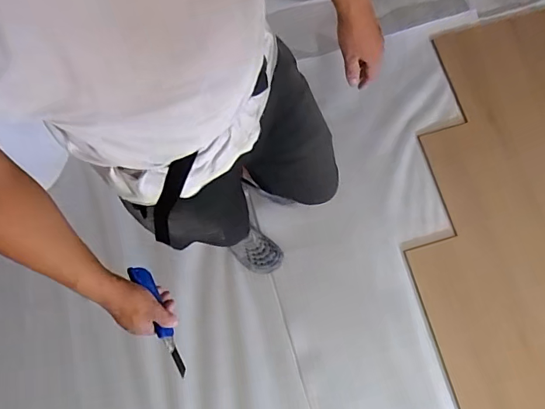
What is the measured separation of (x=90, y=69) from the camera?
0.309m

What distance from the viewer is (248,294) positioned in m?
1.459

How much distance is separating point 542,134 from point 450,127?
0.324 m

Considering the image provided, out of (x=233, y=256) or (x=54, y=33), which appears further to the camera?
(x=233, y=256)

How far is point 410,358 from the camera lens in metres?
1.378

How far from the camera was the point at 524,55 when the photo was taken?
161.0cm

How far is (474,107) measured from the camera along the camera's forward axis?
1571 millimetres

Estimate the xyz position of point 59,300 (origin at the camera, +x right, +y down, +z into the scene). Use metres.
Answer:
(-0.709, 0.319, 1.498)

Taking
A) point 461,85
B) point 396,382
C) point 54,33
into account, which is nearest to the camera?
point 54,33

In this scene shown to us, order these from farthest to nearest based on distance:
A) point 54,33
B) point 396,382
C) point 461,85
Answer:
point 461,85, point 396,382, point 54,33

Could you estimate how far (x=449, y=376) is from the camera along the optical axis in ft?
4.489

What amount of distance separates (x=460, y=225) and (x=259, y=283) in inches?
28.21

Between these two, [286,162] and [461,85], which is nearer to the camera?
[286,162]

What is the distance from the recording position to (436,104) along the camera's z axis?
1595 mm

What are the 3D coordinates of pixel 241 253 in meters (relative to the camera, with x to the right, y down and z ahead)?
(-0.101, 0.162, 1.461)

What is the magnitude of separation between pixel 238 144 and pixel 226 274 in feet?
2.854

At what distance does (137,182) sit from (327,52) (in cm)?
121.8

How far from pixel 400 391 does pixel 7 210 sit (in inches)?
49.64

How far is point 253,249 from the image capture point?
1.447 metres

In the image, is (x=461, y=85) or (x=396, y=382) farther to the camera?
(x=461, y=85)

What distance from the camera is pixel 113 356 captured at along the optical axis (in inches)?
58.63

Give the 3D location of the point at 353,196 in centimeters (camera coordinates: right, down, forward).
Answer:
(28.5, -3.0, 150.9)

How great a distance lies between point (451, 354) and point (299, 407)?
1.698ft
